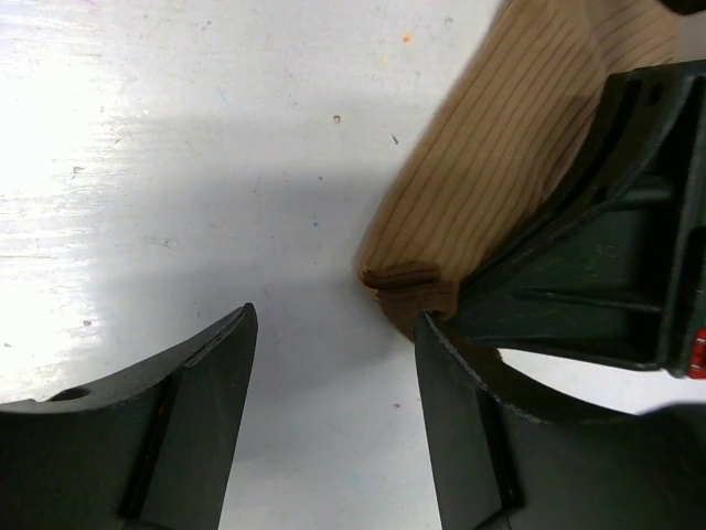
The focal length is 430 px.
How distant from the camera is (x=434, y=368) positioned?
11.6 cm

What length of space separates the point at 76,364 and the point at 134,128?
0.259 ft

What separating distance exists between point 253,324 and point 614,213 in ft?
0.432

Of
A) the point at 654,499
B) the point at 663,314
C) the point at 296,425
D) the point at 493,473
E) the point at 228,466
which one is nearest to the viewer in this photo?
the point at 654,499

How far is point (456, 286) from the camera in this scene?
181 millimetres

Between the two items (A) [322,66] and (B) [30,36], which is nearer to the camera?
(B) [30,36]

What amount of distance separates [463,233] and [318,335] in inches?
2.91

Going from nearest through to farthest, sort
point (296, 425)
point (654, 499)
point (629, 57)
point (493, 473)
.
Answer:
point (654, 499) → point (493, 473) → point (296, 425) → point (629, 57)

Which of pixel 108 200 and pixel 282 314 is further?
pixel 282 314

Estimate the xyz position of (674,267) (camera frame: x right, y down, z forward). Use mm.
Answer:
(106, 0, 140)

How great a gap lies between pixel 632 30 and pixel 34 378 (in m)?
0.289

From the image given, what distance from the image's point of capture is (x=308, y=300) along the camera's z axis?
0.170m

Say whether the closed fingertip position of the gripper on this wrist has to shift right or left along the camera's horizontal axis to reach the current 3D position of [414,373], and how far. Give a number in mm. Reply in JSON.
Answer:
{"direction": "right", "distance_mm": 35}

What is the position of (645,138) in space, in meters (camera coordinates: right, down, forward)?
(0.092, -0.040, 0.134)

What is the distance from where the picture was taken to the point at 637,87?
150mm

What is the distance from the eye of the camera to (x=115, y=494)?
6.6 centimetres

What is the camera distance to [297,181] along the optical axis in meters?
0.160

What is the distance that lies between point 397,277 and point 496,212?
2.18 inches

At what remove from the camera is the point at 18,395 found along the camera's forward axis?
0.135 m

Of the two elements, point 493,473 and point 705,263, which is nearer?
point 493,473

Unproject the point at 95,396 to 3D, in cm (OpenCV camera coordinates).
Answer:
(-4.4, 2.2, 7.3)

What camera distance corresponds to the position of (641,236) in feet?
0.499

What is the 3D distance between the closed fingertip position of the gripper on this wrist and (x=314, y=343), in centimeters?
3.0

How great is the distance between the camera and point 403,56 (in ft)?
0.554

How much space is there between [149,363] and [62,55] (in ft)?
0.320

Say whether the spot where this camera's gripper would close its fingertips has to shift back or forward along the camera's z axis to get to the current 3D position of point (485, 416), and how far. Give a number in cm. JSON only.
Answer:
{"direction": "back", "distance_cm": 7.7}

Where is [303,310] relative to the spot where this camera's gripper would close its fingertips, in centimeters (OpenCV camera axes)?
(-1.3, -0.1, 2.1)
